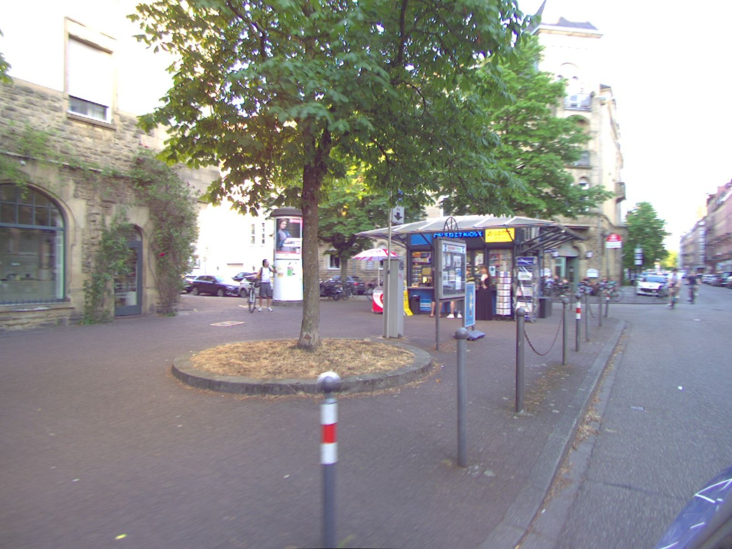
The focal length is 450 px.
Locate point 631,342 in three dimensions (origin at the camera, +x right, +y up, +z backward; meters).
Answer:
(5.74, -1.41, -10.13)

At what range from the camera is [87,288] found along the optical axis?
11.8 m

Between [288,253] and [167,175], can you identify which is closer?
[167,175]

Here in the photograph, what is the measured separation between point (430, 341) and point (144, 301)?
904 centimetres

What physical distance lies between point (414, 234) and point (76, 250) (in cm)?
1002

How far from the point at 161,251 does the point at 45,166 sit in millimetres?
3791

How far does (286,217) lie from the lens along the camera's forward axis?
62.7ft

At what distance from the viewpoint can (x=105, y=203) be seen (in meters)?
12.3

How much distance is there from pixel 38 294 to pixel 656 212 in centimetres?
6938

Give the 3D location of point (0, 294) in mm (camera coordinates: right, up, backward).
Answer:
(-10202, -546, -12241)

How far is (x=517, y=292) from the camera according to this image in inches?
518

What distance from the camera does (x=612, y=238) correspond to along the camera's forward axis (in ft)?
104

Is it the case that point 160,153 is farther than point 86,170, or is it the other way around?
point 86,170

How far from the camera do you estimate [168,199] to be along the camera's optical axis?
1338cm

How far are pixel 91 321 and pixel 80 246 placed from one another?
1931 mm

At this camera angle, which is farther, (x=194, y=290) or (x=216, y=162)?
(x=194, y=290)

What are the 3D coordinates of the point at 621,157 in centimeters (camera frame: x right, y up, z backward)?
(2323, 1031, -4245)

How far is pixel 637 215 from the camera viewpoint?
65.5m

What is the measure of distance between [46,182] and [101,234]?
5.91 ft

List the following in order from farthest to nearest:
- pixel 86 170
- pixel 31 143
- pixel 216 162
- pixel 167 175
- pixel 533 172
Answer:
pixel 533 172
pixel 167 175
pixel 86 170
pixel 31 143
pixel 216 162

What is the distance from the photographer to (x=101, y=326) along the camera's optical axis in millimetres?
10951

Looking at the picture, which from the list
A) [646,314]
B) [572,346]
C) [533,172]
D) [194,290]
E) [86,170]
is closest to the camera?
[572,346]

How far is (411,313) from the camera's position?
14863mm
